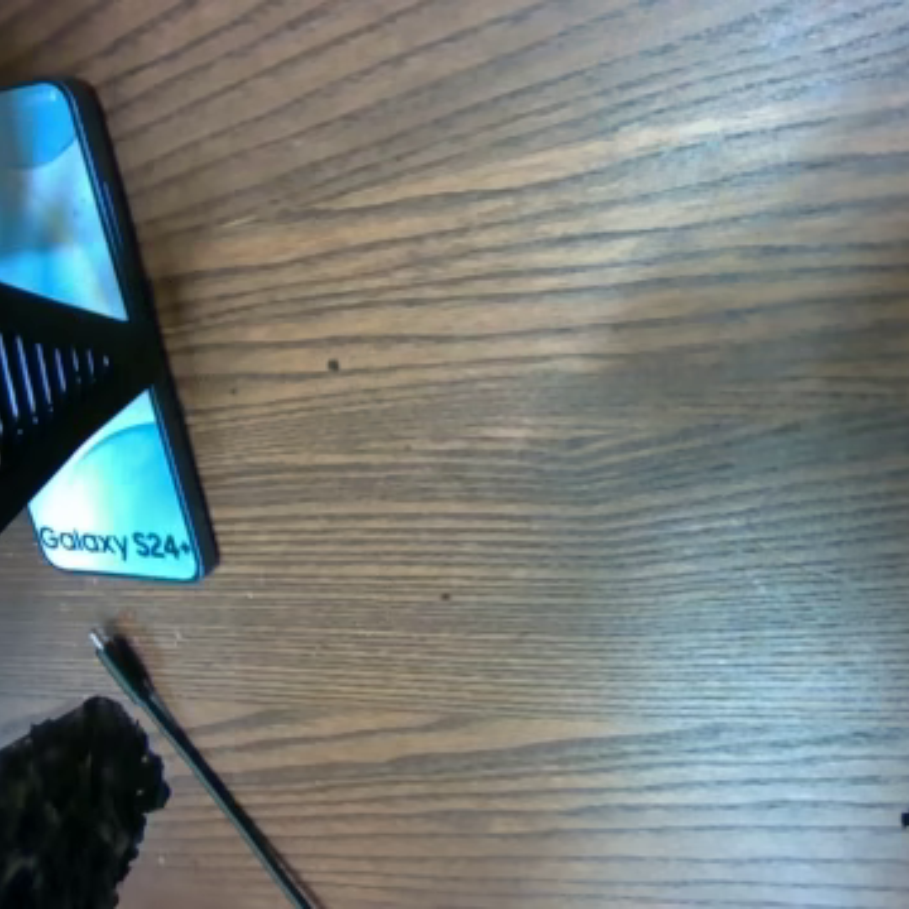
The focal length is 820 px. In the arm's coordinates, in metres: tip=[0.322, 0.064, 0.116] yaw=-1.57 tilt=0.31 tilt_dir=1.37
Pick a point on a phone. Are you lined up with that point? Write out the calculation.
Phone: pixel (6, 150)
Going straight down, the gripper lands at: (702, 420)
Error right in the picture ~ -0.204 m
Error up in the picture ~ 0.063 m
Picture right, in the arm's axes = (cos(yaw), sin(yaw)) = (cos(-1.57), sin(-1.57)) = (0.001, -1.000)
Picture up, in the arm's axes = (-sin(yaw), cos(yaw)) = (1.000, 0.001)
Move = error right * picture right + error up * picture up = -0.204 * (0.001, -1.000) + 0.063 * (1.000, 0.001) = (0.063, 0.204) m
Goal = tip + move = (0.322, 0.064) + (0.063, 0.204) = (0.385, 0.268) m
Distance to move = sqrt(0.063**2 + 0.204**2) = 0.214 m
Lined up (within 0.02 m)? 0.214 >= 0.02, so no
